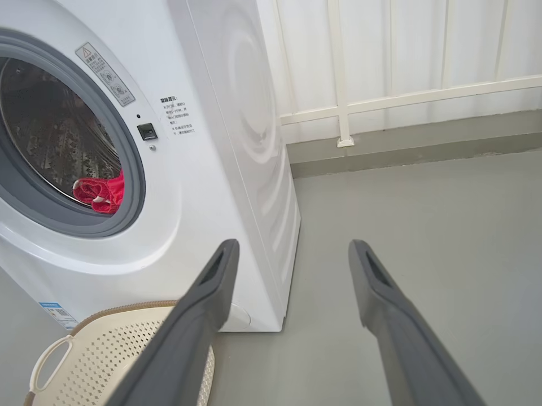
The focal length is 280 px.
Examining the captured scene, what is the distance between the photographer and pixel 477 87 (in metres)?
1.065

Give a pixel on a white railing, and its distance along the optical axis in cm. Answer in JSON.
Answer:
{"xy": [433, 95], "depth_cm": 112.7}

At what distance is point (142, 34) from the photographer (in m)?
0.321

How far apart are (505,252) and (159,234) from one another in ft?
2.590

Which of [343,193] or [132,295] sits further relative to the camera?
[343,193]

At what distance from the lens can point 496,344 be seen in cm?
46.4

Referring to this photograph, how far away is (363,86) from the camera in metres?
1.200

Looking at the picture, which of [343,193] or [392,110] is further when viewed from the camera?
[392,110]

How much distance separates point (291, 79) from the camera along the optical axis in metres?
1.249

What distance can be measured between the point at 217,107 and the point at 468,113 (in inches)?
50.91

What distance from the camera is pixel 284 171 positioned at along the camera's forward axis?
773 mm

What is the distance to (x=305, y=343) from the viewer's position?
56.9cm

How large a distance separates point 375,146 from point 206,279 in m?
1.246

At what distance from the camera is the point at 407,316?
7.0 cm

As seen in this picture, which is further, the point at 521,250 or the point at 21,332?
the point at 21,332

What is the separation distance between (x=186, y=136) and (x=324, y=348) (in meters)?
0.480

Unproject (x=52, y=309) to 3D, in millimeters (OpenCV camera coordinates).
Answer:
(-547, 267, 682)

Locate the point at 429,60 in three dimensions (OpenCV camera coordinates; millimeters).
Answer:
(622, -560, 1093)
